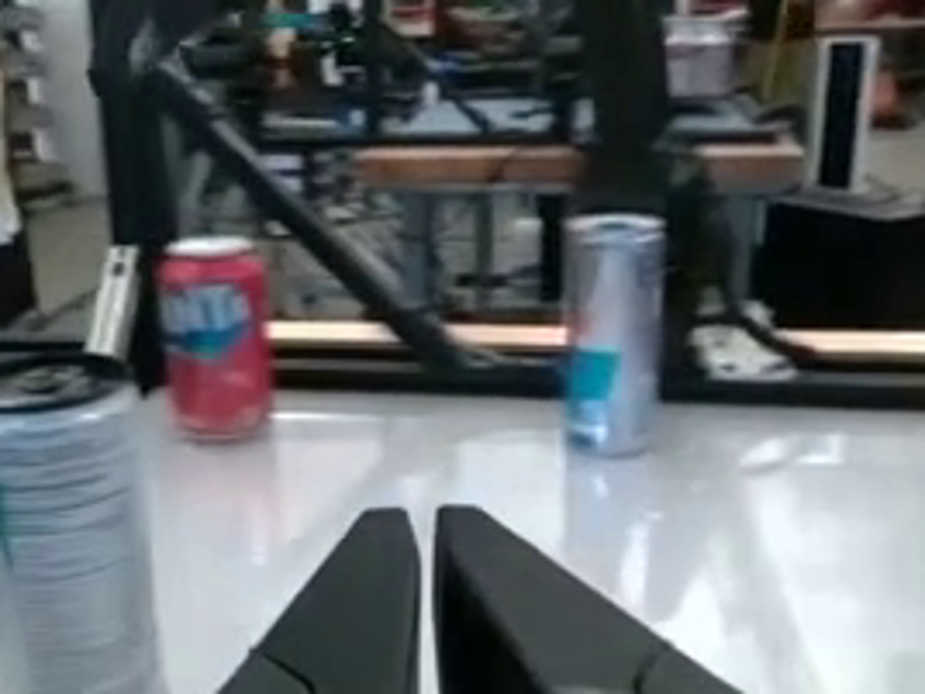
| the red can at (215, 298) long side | 12 cm |
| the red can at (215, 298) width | 6 cm |
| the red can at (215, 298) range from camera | 68 cm |
